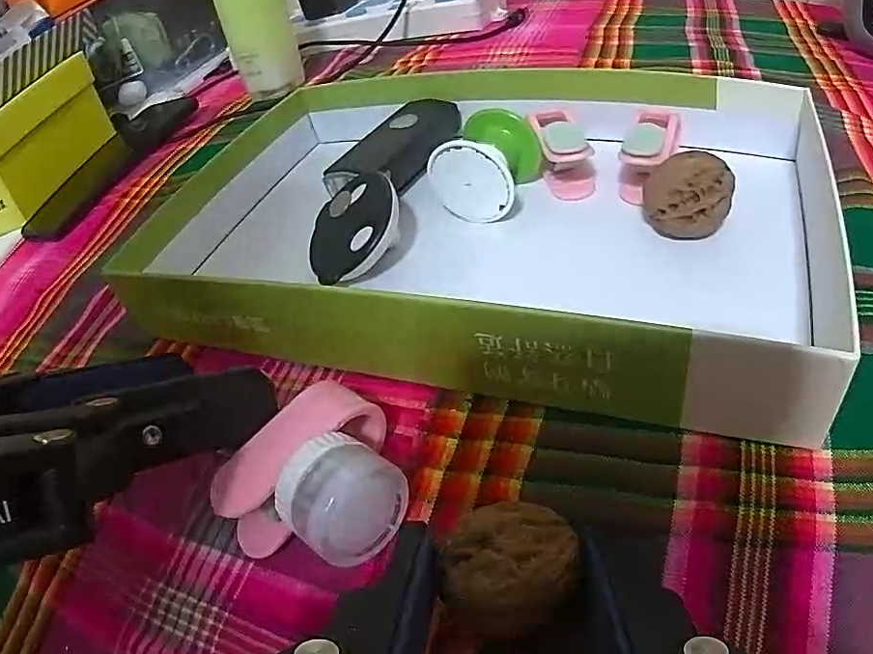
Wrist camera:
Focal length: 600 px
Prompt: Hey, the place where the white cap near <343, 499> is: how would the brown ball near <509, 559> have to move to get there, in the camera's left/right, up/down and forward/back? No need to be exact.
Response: 35 mm left, then 9 mm up, then 12 mm forward.

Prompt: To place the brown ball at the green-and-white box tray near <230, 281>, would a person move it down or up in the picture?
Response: Up.

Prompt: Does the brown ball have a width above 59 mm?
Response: No.

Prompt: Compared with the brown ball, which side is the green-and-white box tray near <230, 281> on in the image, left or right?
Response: Left.

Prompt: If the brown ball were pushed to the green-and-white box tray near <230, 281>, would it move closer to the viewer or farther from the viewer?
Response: Farther.

